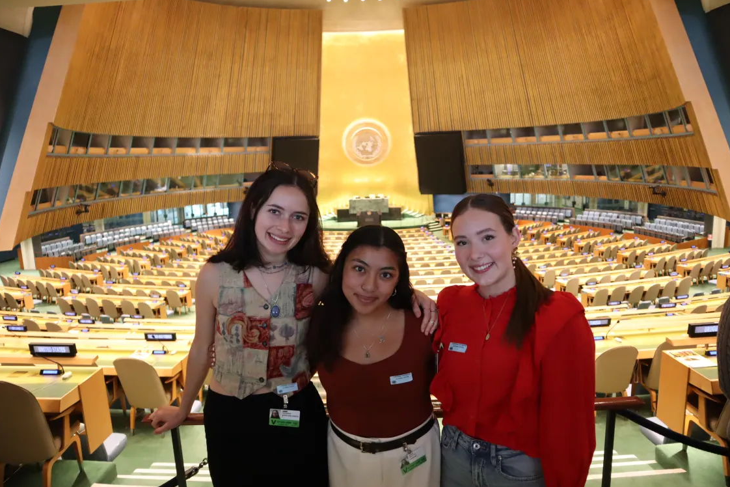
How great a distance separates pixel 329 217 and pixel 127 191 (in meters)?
11.4

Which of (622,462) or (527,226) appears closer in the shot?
(622,462)

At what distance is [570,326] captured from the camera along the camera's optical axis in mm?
1791

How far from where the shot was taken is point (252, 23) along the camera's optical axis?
21.0m

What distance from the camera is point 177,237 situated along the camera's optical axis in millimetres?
22589

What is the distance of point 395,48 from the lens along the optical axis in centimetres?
2698

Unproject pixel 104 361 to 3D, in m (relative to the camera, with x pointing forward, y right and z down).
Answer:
(5.27, -2.84, 1.29)

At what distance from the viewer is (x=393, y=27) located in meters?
24.9

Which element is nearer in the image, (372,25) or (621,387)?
(621,387)

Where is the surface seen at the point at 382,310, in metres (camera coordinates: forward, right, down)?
(2.23, 0.08, 0.31)

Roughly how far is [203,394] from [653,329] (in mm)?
5653

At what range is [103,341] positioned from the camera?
20.6 feet

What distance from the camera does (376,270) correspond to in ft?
6.86

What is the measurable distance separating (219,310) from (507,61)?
2149 centimetres

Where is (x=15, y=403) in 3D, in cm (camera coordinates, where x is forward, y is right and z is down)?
(294, -213, 97)

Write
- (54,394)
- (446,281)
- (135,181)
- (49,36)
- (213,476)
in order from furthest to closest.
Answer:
1. (135,181)
2. (49,36)
3. (446,281)
4. (54,394)
5. (213,476)

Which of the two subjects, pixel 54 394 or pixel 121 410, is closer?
pixel 54 394

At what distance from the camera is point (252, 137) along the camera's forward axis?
76.3 ft

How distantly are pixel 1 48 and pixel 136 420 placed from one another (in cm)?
1278

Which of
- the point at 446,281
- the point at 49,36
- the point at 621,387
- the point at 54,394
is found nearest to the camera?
the point at 54,394

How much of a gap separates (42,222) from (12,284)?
338cm

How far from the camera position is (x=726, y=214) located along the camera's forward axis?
13.8 m

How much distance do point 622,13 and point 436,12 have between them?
27.3ft
